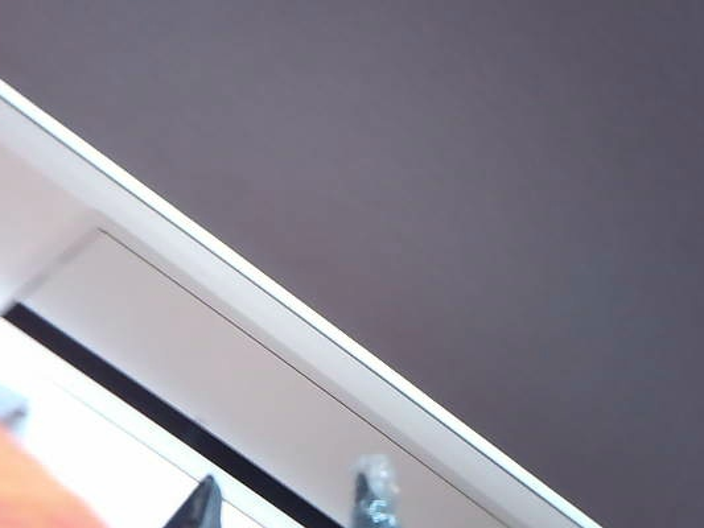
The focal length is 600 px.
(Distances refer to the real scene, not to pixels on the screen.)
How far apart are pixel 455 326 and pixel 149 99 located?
0.818 ft

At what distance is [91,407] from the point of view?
324 millimetres

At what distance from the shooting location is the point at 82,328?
348 mm

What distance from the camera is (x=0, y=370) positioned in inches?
12.09

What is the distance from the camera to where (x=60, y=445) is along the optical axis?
0.993 feet

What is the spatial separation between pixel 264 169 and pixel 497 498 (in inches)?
11.97

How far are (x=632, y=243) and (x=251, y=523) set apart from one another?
266 mm

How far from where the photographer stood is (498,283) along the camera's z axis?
385 mm

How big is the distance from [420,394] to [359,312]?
0.291 feet

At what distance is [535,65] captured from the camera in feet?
1.000

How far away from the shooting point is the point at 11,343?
318mm

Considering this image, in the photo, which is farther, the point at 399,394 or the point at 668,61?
the point at 399,394

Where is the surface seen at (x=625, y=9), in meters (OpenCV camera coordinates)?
(0.128, -0.119, 0.281)

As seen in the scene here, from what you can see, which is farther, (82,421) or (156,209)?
(156,209)

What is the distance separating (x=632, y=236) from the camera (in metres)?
0.344

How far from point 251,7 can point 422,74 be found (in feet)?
0.328

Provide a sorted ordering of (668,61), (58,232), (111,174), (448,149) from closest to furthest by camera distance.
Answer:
(668,61)
(448,149)
(58,232)
(111,174)

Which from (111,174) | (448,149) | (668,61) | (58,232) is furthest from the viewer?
(111,174)

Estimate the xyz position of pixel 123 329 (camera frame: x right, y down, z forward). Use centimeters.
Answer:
(-13.8, 3.9, 36.4)

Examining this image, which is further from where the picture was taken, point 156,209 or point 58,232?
point 156,209

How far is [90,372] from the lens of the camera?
1.097 feet

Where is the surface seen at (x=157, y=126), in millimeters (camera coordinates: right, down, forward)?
(-125, -89, 384)

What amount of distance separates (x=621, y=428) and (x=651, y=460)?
0.036 metres
